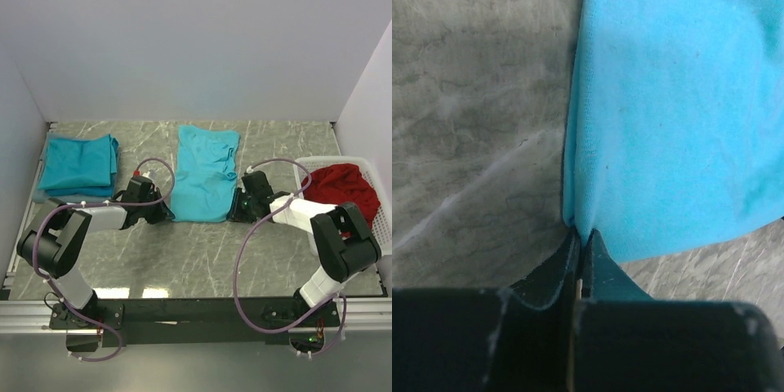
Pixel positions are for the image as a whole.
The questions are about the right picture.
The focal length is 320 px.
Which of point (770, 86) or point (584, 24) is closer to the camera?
point (584, 24)

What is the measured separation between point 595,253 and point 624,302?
3.00 inches

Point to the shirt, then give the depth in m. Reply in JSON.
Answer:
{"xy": [698, 122], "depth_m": 0.167}

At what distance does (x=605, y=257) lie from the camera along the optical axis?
106mm

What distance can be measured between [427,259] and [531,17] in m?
0.094

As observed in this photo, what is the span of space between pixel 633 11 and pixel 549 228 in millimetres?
98

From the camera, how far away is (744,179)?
0.666ft

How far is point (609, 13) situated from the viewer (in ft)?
0.407

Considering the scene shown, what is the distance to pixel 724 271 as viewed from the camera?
255 millimetres

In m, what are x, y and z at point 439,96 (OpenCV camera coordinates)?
(-0.048, -0.032, 0.104)

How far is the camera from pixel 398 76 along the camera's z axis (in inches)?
3.80

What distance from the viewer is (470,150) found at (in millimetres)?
115

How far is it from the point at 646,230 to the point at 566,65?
8.9 cm

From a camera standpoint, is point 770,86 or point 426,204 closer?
point 426,204

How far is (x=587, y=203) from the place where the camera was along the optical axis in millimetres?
139

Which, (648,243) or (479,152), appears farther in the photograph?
(648,243)

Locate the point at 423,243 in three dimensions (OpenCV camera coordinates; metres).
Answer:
(-0.059, 0.017, 0.115)

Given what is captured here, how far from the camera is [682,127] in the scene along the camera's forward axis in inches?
6.36
